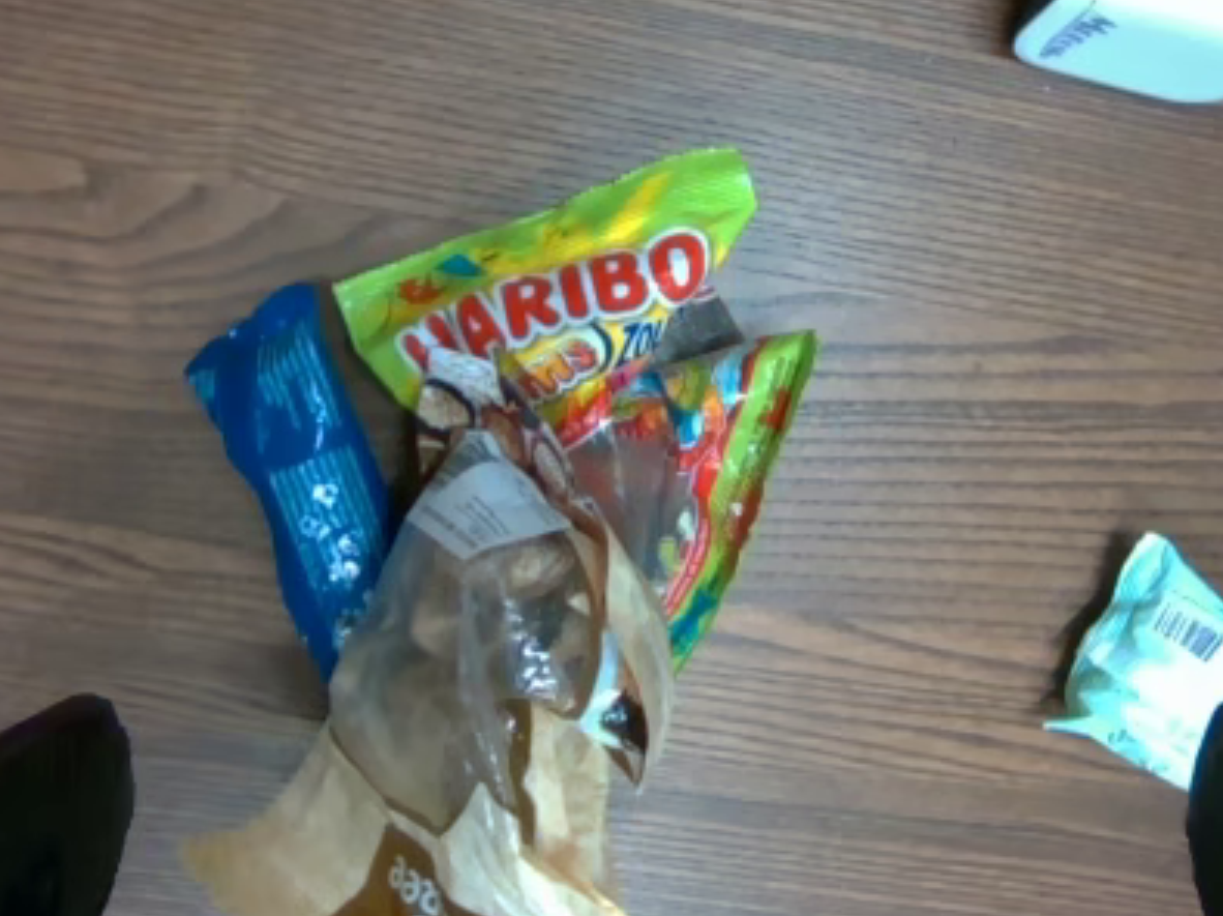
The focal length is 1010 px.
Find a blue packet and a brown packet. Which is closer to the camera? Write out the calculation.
Blue packet: pixel (259, 371), depth ≈ 30.2 cm
Brown packet: pixel (426, 849), depth ≈ 27.1 cm
Depths: 27.1 < 30.2
Closer: brown packet
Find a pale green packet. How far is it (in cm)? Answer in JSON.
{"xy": [1177, 659], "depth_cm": 36.4}
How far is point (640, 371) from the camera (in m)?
0.315
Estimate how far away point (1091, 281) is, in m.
0.383
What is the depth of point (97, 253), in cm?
34.3
